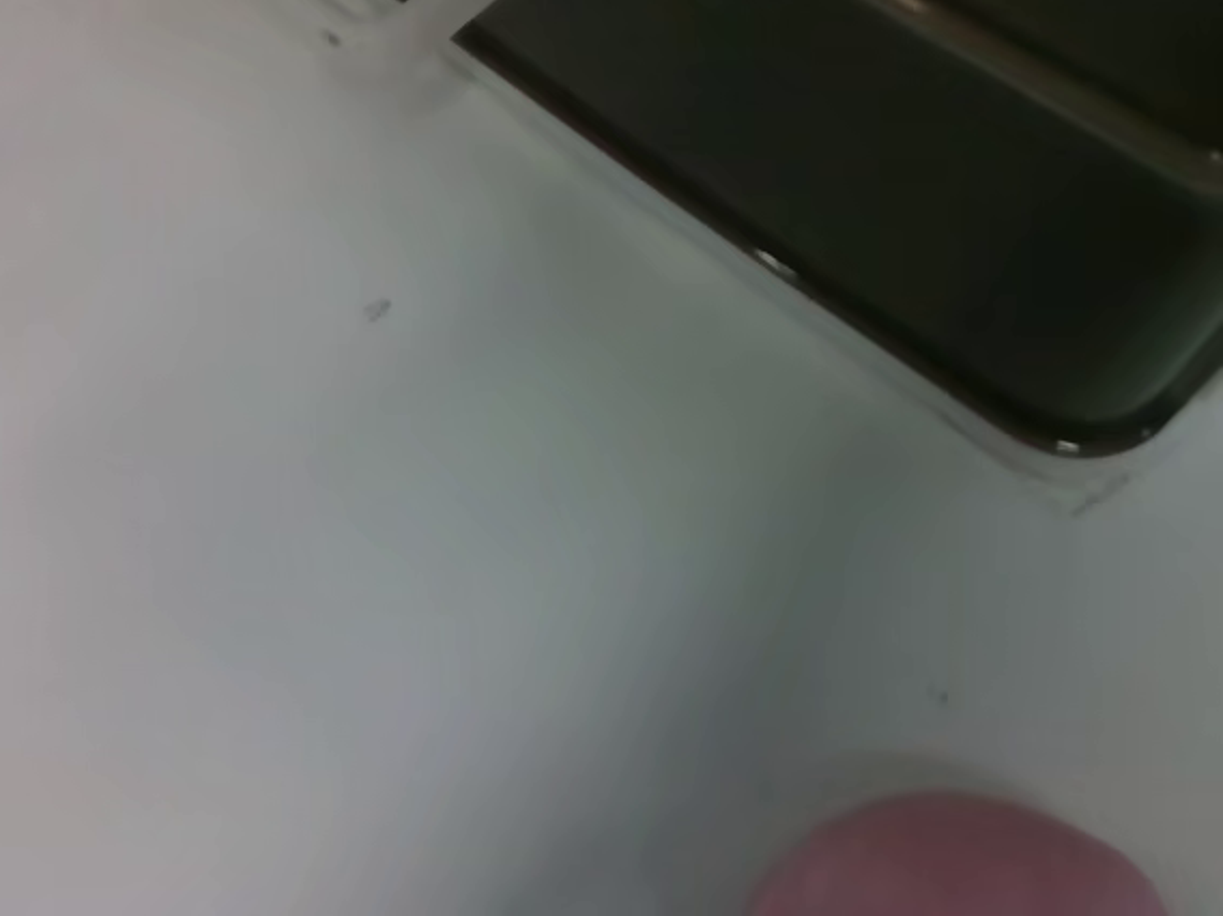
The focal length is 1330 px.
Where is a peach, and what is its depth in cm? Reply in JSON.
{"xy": [955, 867], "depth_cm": 21.0}
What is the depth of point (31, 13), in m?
0.29
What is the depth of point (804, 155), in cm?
20.8
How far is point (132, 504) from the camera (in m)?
0.26
